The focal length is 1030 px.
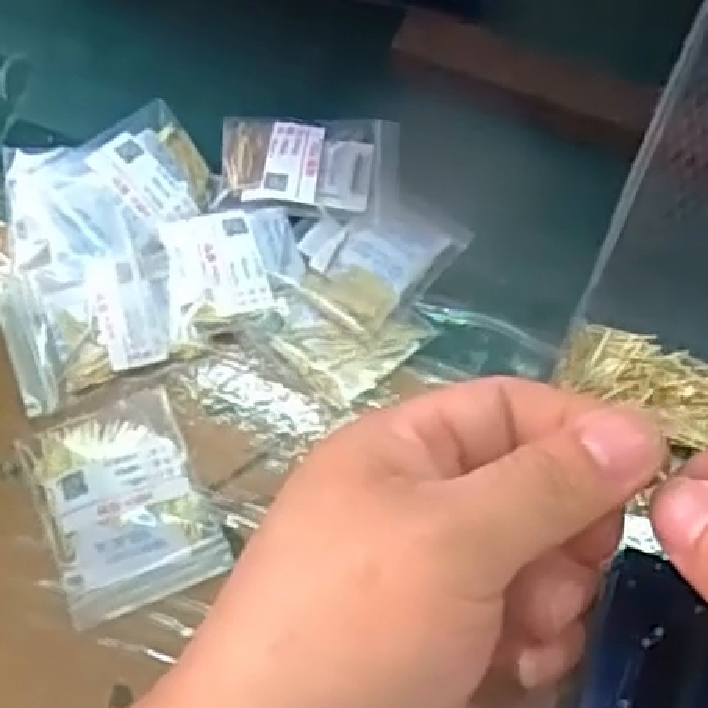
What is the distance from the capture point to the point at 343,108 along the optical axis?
361 mm

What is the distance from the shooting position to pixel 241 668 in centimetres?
20.8

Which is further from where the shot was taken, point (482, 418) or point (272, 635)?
point (482, 418)

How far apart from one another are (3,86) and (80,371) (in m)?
0.114

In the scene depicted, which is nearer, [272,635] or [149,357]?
[272,635]

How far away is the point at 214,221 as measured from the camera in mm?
330

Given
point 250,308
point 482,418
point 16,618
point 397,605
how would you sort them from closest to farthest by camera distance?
point 397,605
point 482,418
point 16,618
point 250,308

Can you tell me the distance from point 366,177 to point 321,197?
0.018 metres

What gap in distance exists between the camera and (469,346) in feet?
1.070

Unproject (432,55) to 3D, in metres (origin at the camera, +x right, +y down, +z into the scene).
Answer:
(0.027, -0.102, 0.360)

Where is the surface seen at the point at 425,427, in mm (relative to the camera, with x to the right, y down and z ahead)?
(17, 18, 247)

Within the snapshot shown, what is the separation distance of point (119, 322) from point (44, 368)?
0.026m

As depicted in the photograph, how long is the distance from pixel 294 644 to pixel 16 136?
0.220 m

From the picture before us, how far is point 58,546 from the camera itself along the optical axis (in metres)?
0.290

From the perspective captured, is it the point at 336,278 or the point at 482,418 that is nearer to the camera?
the point at 482,418

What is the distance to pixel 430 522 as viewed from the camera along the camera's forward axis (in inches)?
8.37

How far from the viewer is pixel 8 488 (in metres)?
0.302

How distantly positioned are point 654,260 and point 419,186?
81 millimetres

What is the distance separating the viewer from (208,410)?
310 millimetres

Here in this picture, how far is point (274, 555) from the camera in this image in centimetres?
22.0

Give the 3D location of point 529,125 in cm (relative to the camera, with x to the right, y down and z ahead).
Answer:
(6.0, -7.8, 36.0)

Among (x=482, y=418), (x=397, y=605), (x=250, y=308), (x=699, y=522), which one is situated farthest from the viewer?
(x=250, y=308)

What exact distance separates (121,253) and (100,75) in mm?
82
